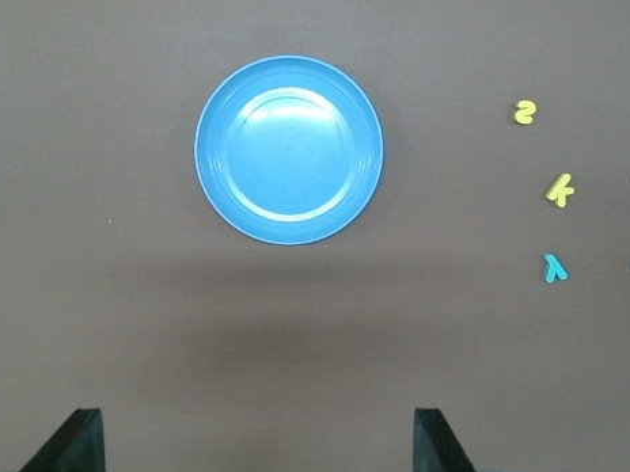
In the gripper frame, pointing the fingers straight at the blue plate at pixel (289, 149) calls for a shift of 6 millimeters right and 104 millimeters up.
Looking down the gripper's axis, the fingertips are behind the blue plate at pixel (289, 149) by 413 millimeters.
